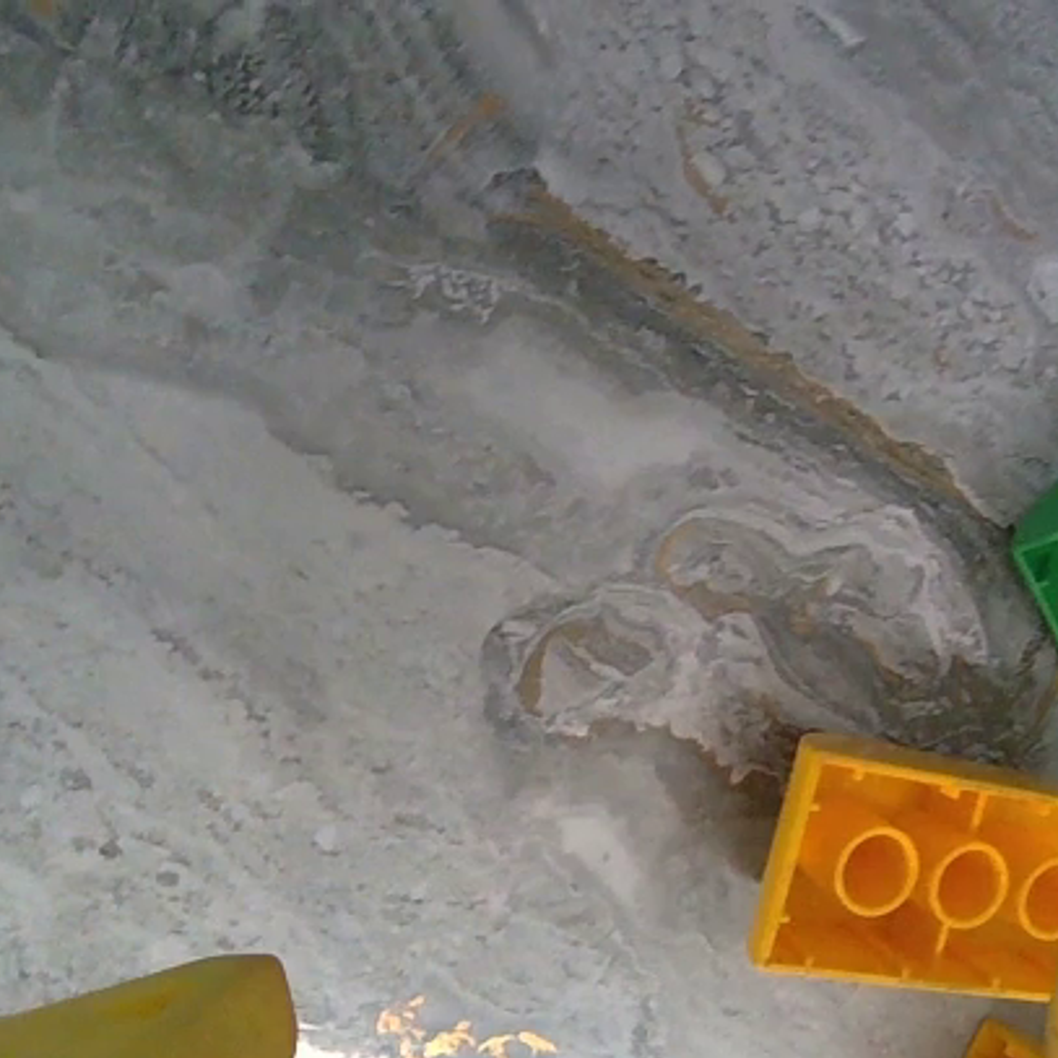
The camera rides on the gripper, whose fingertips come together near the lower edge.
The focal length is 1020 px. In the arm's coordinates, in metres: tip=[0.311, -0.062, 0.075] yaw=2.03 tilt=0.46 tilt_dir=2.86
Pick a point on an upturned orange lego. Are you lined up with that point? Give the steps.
Upturned orange lego: pixel (957, 864)
Where the gripper would land: (534, 819)
Offset right in the picture: about 0.061 m
Offset up in the picture: about -0.008 m
Picture right, in the arm's axes = (cos(yaw), sin(yaw)) = (cos(2.03), sin(2.03)) = (-0.443, 0.896)
Picture up, in the arm's axes = (-sin(yaw), cos(yaw)) = (-0.896, -0.443)
Move = offset right * picture right + offset up * picture up = 0.061 * (-0.443, 0.896) + (-0.008) * (-0.896, -0.443) = (-0.020, 0.058) m
New position = tip + move = (0.311, -0.062) + (-0.020, 0.058) = (0.291, -0.004) m
Length of the move = sqrt((-0.020)^2 + 0.058^2) = 0.061 m
Lined up (within 0.02 m)? 0.061 >= 0.02, so no
